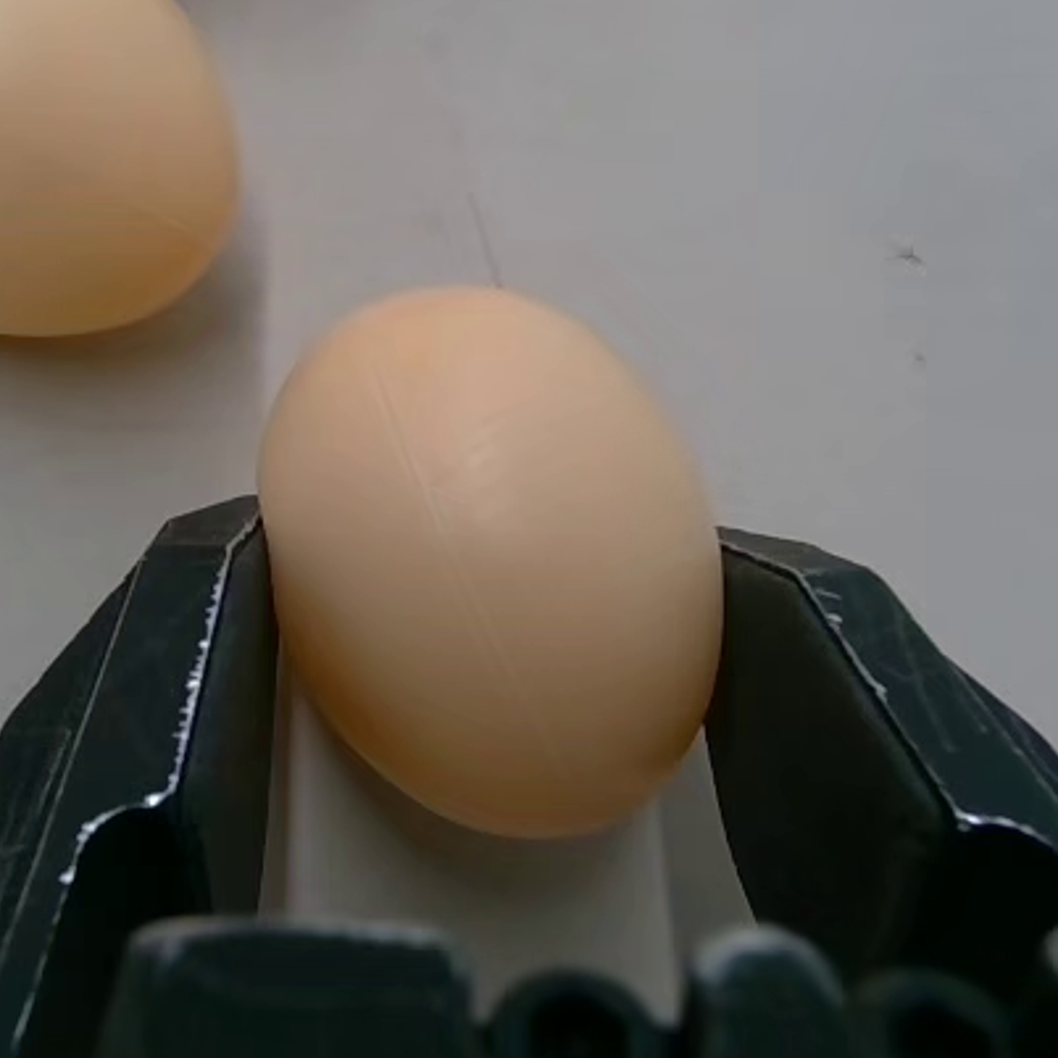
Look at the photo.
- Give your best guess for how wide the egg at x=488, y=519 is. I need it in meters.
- 0.04 m.
